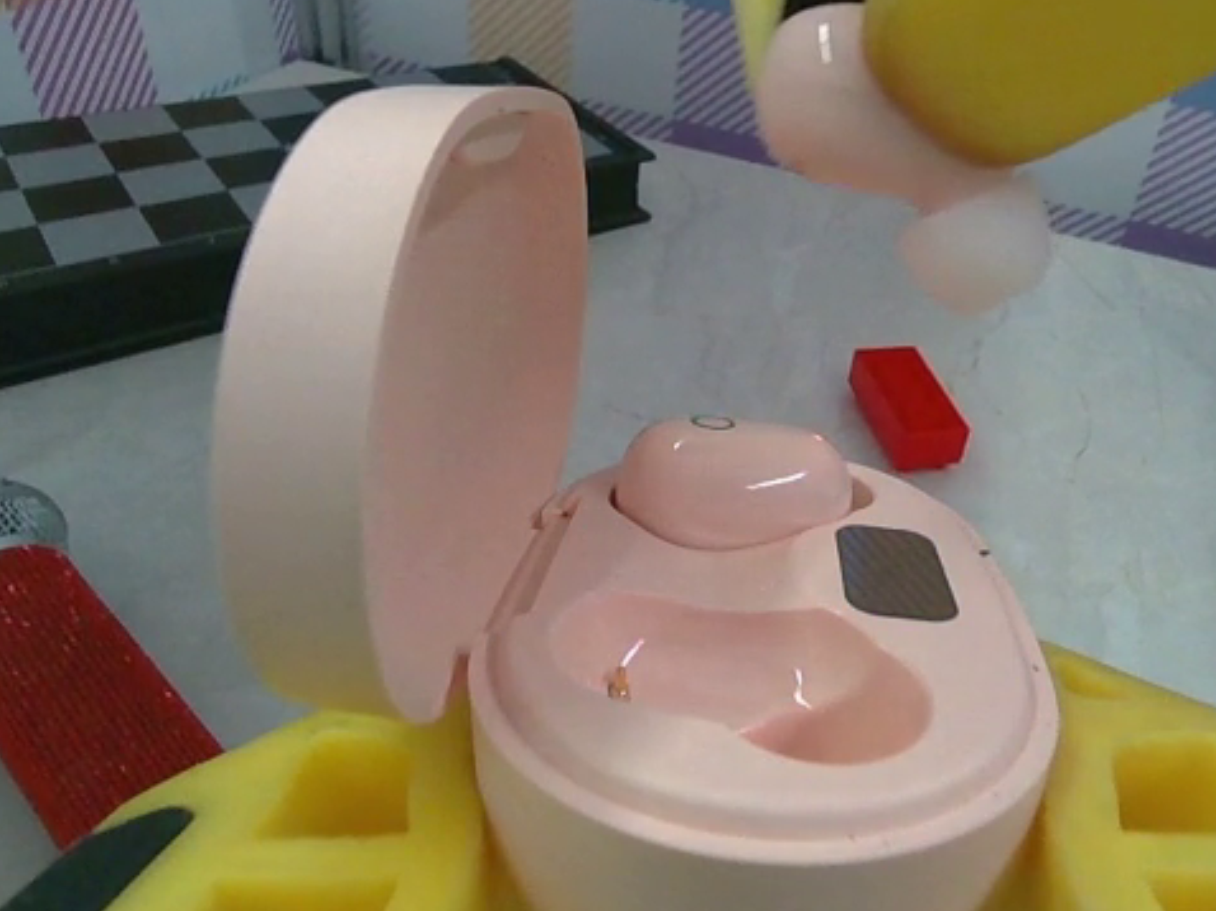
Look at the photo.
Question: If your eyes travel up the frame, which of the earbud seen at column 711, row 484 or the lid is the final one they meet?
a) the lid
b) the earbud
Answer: a) the lid

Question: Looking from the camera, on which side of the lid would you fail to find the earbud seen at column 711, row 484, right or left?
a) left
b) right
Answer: a) left

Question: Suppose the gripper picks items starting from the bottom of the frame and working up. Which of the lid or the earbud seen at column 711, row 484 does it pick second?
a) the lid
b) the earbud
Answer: a) the lid

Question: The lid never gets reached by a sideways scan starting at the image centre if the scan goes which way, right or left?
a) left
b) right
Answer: b) right

